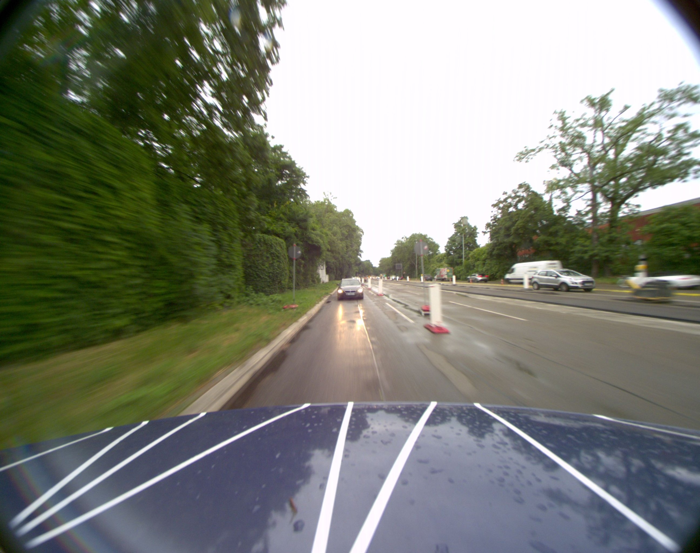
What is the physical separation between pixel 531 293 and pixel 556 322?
37.4ft

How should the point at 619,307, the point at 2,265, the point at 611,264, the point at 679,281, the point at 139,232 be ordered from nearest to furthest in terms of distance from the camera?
the point at 2,265 → the point at 139,232 → the point at 619,307 → the point at 679,281 → the point at 611,264

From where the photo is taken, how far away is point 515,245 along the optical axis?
36.9 m

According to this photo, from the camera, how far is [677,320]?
7.40 metres

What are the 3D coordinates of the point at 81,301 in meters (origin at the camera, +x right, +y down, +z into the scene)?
(-4.77, 0.40, 4.35)

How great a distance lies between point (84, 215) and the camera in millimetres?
4305

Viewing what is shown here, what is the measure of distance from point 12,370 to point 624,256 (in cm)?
3815

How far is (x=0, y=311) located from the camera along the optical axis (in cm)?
346

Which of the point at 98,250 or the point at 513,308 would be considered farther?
the point at 513,308

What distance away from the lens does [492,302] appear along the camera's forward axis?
540 inches

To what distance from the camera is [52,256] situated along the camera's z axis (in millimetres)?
4000

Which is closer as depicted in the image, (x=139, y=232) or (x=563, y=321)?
(x=139, y=232)

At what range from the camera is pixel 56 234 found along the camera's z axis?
154 inches

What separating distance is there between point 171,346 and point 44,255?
92.0 inches

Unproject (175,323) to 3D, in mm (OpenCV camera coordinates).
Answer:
(-4507, 1142, 6303)

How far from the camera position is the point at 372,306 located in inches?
538

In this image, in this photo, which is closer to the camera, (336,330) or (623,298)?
(336,330)

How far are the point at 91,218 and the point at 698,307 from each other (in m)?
18.9

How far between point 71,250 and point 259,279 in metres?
12.6

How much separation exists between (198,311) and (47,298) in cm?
334

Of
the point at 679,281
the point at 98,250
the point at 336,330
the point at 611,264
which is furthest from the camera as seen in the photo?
the point at 611,264

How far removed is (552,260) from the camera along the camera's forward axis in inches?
987

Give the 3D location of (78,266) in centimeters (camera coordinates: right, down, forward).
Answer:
(-472, -21, 426)
